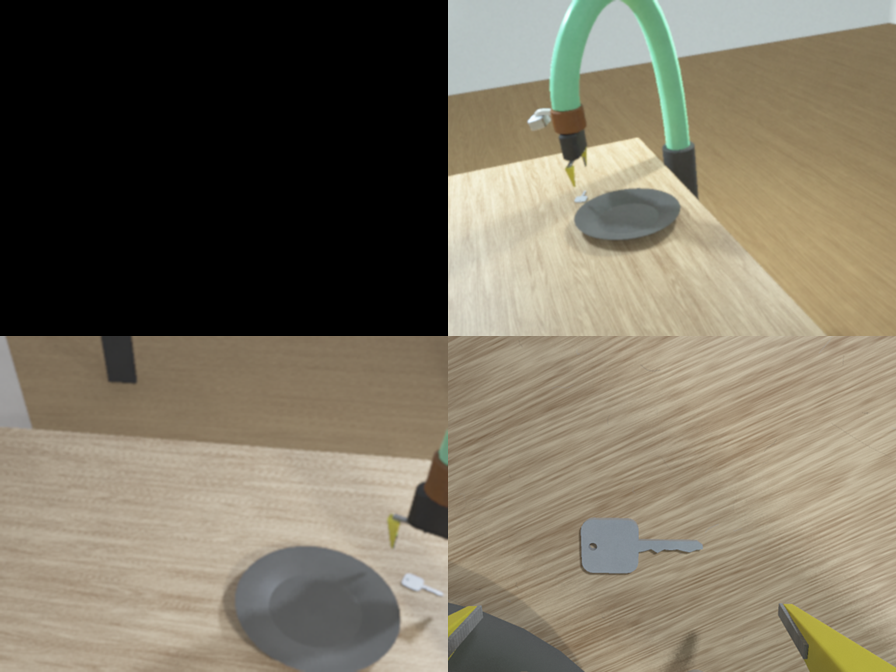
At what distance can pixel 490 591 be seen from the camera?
0.19 meters

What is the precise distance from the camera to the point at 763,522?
189mm

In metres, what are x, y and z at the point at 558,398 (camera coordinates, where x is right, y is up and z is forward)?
(-0.050, 0.046, 0.170)

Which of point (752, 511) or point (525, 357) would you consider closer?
point (525, 357)

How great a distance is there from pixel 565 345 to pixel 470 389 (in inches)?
1.78

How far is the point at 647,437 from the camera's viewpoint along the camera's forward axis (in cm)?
17.6

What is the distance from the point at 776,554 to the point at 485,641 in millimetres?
146

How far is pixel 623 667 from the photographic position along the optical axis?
207 millimetres

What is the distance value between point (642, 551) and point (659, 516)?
1.8cm

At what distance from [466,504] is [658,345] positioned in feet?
0.37

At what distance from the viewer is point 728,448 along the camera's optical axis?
0.588 feet

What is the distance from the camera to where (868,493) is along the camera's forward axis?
7.40 inches

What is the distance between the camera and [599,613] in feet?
0.65

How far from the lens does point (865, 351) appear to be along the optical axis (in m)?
0.17

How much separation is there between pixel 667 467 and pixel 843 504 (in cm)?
8.7

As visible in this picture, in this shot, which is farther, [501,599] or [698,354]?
[501,599]

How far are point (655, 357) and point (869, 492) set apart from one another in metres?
0.12

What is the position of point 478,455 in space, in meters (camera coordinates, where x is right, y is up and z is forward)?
(-0.087, 0.022, 0.175)

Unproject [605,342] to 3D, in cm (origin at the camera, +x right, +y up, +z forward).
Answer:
(-2.8, 6.9, 16.5)

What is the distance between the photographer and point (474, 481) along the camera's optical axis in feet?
0.58
